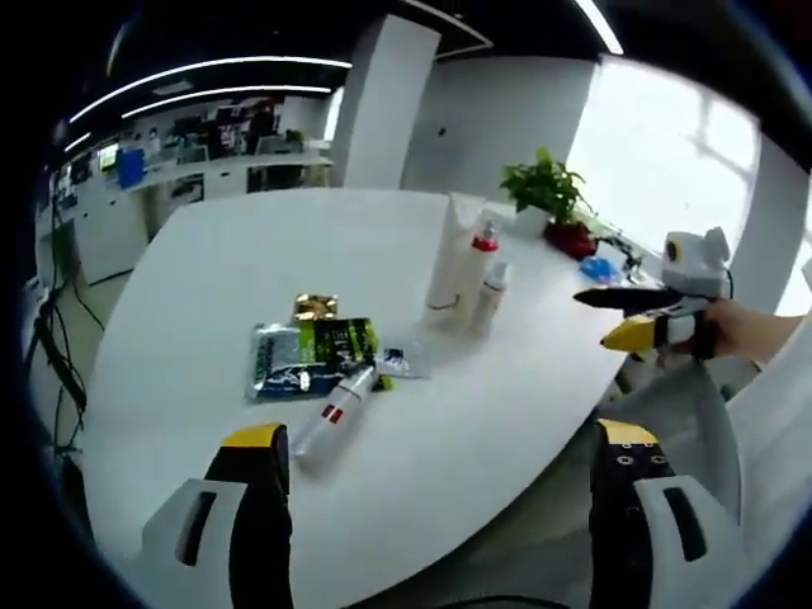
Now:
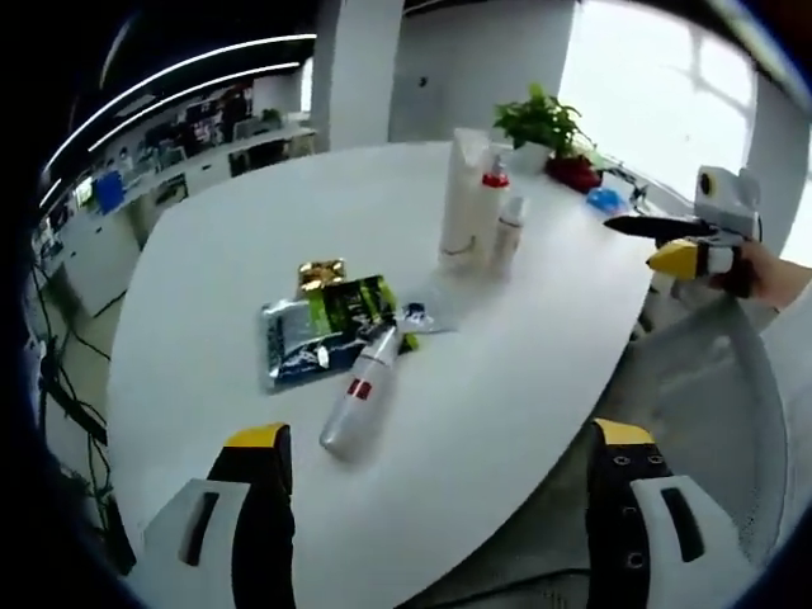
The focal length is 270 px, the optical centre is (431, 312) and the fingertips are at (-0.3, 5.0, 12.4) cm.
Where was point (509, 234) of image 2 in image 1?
[490, 296]
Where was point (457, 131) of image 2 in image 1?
[454, 196]
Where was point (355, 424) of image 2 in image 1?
[324, 443]
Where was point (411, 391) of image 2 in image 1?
[380, 424]
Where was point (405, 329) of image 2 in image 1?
[382, 370]
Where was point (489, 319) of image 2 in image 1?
[462, 371]
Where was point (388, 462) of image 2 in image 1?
[352, 481]
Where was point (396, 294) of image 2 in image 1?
[379, 338]
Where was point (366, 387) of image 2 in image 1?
[338, 414]
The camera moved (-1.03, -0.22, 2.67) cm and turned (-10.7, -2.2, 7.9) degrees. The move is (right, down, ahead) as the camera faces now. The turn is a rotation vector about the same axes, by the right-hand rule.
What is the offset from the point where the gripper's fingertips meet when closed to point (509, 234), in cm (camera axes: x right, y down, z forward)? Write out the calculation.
Same point in image 1: (490, 296)
Lens distortion: too large to triangulate
Depth by eye ~ 31.0 cm
Right of the camera ~ 9.5 cm
Down from the camera ~ -9.6 cm
Offset = (right, down, depth) - fingertips = (9.5, -9.6, 31.0) - (-0.3, 5.0, 12.4) = (9.8, -14.6, 18.6) cm
Between the fingers? no
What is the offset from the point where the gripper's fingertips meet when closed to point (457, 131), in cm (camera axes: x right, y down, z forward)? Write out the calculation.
Same point in image 1: (454, 196)
Lens distortion: too large to triangulate
Depth by eye ~ 22.3 cm
Right of the camera ~ 2.5 cm
Down from the camera ~ -18.1 cm
Offset = (right, down, depth) - fingertips = (2.5, -18.1, 22.3) - (-0.3, 5.0, 12.4) = (2.8, -23.1, 9.9) cm
Between the fingers? no
